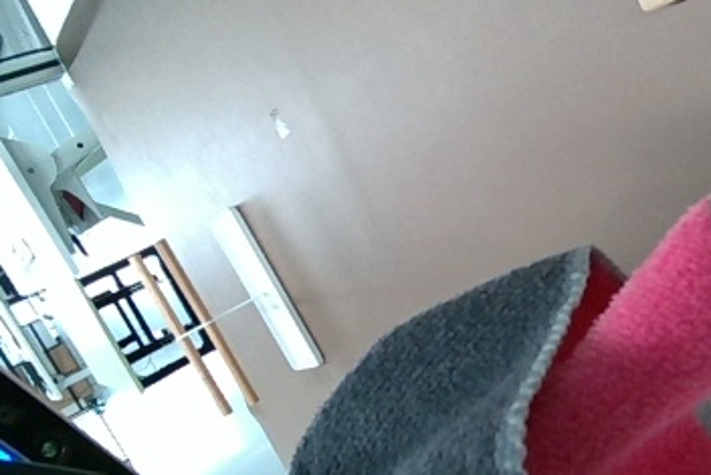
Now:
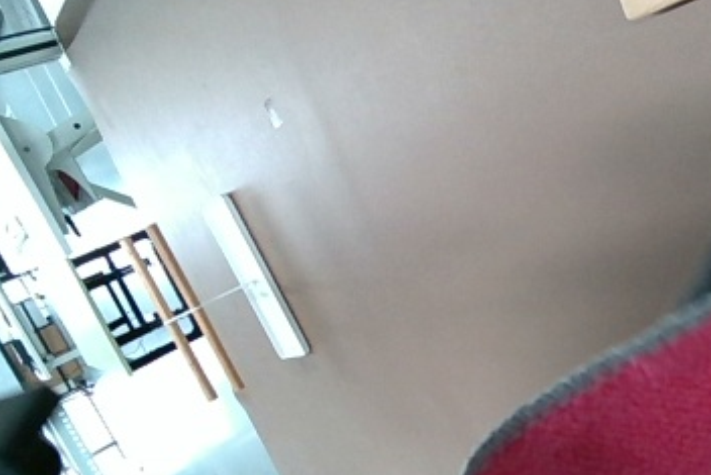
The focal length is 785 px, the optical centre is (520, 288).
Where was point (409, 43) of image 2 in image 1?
[416, 46]
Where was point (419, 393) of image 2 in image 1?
hidden
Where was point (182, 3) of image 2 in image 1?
[184, 16]
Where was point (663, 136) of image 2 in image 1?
[683, 129]
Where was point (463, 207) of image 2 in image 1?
[477, 210]
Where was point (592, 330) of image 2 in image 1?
hidden
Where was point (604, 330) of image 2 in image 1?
hidden
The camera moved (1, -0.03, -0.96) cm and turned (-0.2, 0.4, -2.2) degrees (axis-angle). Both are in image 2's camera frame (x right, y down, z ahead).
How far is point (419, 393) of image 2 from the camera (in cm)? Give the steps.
Same point in image 1: hidden, so can't triangulate
Depth ≈ 84.5 cm
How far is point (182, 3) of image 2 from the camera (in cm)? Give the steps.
Same point in image 1: (184, 16)
Lens distortion: small
Without the rotation = (184, 16) rotated by (0.2, -0.4, 2.2) degrees = (188, -1)
Shift in x = 188 − 182 = 6 px, too small to triangulate
Depth ≈ 85.2 cm
